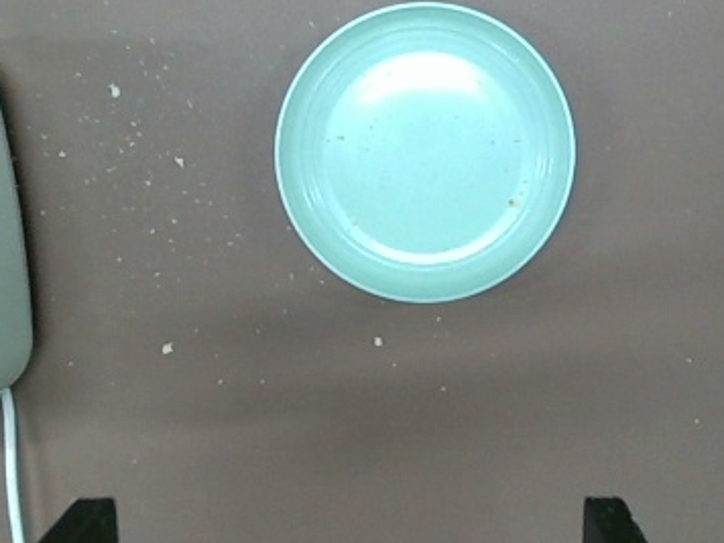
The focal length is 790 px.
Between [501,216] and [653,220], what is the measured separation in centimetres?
10.6

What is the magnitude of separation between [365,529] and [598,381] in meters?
0.202

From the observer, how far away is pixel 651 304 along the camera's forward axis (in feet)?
1.784

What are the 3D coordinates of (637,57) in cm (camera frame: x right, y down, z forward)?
(18.5, -14.3, 51.1)

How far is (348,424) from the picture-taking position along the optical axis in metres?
0.575

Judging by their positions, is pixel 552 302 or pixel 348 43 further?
pixel 552 302

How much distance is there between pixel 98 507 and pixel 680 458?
19.95 inches

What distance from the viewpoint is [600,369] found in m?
0.555

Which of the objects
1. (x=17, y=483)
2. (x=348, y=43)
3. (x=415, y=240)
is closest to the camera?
(x=348, y=43)

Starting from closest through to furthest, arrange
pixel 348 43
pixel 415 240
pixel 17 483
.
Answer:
pixel 348 43
pixel 415 240
pixel 17 483

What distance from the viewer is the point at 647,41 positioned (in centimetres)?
50.9

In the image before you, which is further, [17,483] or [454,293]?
[17,483]

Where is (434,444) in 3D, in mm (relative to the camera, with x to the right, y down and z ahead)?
(52, 123, 574)

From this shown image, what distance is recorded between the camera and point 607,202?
1.745 ft

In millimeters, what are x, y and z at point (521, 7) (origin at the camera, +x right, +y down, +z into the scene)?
(107, -176, 510)

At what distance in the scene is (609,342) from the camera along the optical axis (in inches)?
21.69

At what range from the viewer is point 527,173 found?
0.523m

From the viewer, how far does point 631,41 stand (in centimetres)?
51.0

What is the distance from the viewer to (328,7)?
51.8 centimetres

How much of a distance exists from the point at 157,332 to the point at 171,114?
154 mm

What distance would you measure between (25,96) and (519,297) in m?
0.368

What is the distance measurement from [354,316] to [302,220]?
8.0 cm

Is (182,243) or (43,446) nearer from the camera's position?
(182,243)
